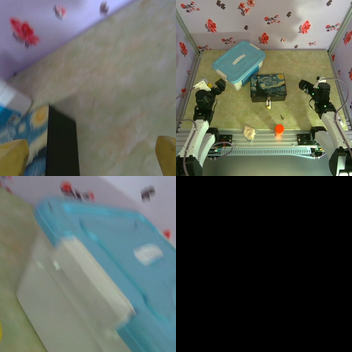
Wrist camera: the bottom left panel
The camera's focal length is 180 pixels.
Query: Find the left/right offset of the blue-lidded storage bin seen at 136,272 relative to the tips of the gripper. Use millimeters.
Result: 56 millimeters right or so.
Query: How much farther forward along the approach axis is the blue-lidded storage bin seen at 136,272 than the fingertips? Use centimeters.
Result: About 11.0 centimeters along the axis.
